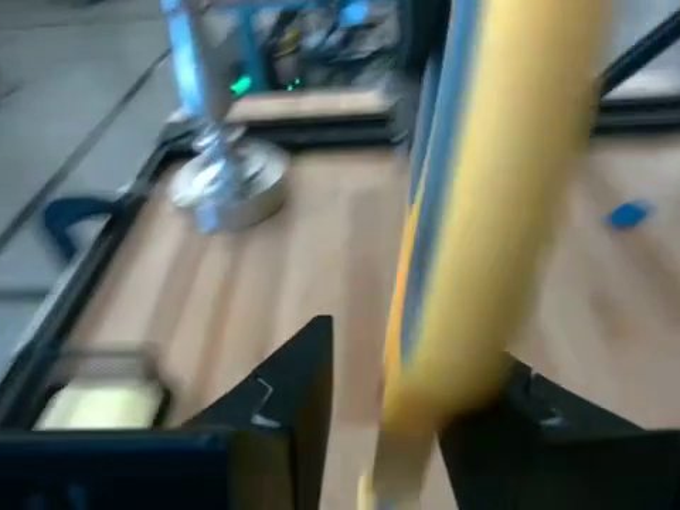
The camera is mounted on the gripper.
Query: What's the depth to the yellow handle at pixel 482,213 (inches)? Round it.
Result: about 2 in
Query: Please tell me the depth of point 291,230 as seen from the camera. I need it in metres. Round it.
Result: about 0.49 m
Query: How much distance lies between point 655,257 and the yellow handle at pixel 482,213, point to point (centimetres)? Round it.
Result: about 45 cm
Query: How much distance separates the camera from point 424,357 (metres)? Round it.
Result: about 0.07 m
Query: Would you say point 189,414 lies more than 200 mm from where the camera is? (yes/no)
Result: yes
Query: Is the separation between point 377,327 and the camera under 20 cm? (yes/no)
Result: no
